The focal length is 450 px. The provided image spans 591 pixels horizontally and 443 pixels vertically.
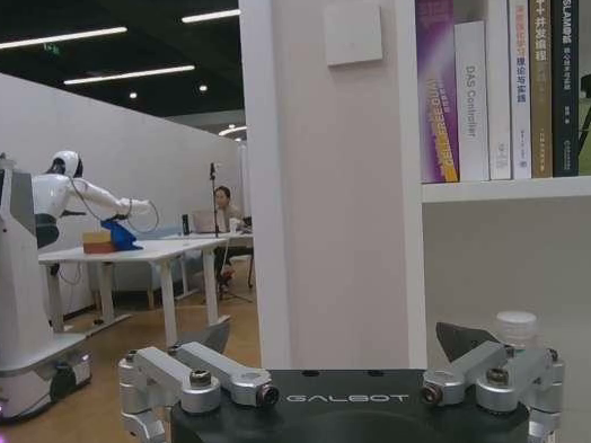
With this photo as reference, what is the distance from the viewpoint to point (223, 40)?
6.805 metres

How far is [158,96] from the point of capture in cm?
679.5

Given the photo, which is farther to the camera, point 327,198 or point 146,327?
point 146,327

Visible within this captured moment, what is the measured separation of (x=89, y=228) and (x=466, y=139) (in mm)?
4292

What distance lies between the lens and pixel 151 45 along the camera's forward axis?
6680mm

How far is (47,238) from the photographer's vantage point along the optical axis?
2.528m

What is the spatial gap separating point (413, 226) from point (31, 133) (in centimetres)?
427.1

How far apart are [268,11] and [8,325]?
7.338ft

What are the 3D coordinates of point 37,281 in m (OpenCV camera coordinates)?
(-1.367, 0.318, 2.388)

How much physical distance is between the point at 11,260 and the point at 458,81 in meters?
2.391

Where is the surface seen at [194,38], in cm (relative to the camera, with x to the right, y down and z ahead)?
(-144.5, -261.8, 644.4)

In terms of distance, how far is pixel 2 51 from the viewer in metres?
6.879

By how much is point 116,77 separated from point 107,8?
1.358 m

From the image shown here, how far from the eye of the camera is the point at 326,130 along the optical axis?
70.3cm

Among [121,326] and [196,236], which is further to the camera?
[196,236]

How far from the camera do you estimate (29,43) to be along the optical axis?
6274mm

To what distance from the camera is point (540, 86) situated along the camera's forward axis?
1.478 feet

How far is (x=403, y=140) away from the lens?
43.2 centimetres

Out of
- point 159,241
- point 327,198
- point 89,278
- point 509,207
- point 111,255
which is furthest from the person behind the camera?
point 89,278

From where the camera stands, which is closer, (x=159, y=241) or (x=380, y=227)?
(x=380, y=227)

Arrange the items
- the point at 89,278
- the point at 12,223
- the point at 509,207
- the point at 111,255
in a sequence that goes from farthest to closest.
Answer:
the point at 89,278 > the point at 111,255 > the point at 12,223 > the point at 509,207

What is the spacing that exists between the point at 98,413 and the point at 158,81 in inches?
217.31

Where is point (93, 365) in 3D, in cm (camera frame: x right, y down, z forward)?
(-132.9, 94.9, 293.5)
